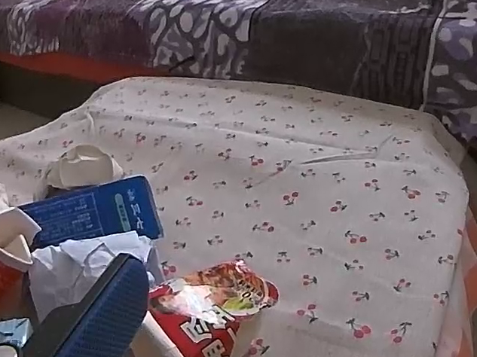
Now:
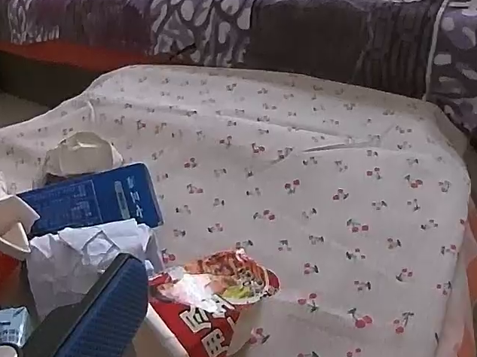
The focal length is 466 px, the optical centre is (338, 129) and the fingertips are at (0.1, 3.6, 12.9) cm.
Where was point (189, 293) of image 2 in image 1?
[190, 305]
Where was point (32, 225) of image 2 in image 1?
[34, 237]
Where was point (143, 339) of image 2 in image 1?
[144, 348]
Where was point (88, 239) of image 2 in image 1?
[90, 251]
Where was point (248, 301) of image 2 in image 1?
[247, 312]
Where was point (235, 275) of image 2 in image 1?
[235, 286]
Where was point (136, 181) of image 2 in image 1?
[136, 193]
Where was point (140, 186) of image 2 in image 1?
[140, 198]
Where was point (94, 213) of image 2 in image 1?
[95, 225]
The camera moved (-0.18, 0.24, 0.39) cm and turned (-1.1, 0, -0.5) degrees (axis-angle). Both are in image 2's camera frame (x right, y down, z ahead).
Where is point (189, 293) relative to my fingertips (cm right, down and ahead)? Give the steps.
Same point in image 1: (190, 305)
Lens distortion: too large to triangulate
Depth by eye ≈ 23.2 cm
Right of the camera ≈ -8.0 cm
Down from the camera ≈ 8.9 cm
Offset = (right, down, depth) - fingertips = (-8.0, 8.9, 23.2) - (0.1, 3.6, 12.9) = (-8.1, 5.3, 10.3) cm
Is that point where the fingertips would close? no
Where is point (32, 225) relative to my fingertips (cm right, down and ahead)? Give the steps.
Same point in image 1: (34, 237)
Lens distortion: too large to triangulate
Depth by eye ≈ 26.2 cm
Right of the camera ≈ -20.8 cm
Down from the camera ≈ 6.5 cm
Offset = (right, down, depth) - fingertips = (-20.8, 6.5, 26.2) - (0.1, 3.6, 12.9) = (-20.9, 2.9, 13.3) cm
Is that point where the fingertips would close? no
